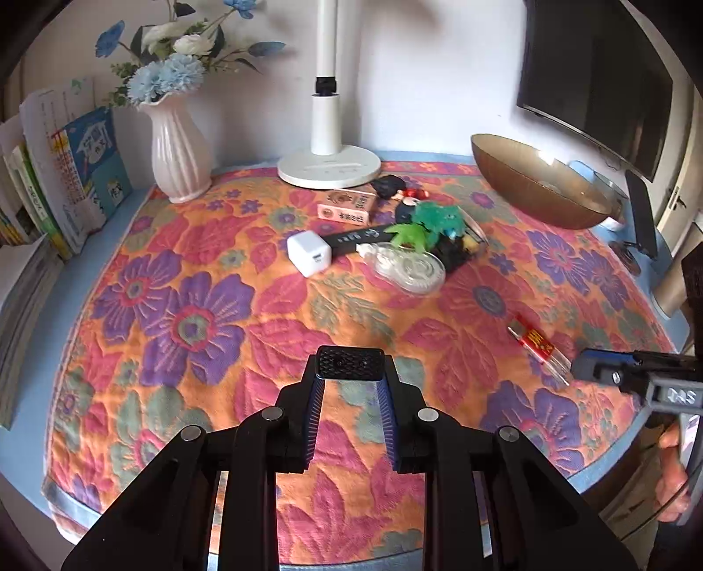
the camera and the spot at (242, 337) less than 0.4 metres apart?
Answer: yes
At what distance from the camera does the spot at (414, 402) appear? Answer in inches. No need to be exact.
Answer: 3 inches
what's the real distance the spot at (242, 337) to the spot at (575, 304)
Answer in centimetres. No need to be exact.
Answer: 32 centimetres
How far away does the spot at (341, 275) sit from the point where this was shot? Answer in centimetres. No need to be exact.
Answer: 23 centimetres
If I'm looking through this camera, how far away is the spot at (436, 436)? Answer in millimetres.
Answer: 65 millimetres
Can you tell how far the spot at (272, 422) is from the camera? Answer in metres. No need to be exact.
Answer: 0.07 metres
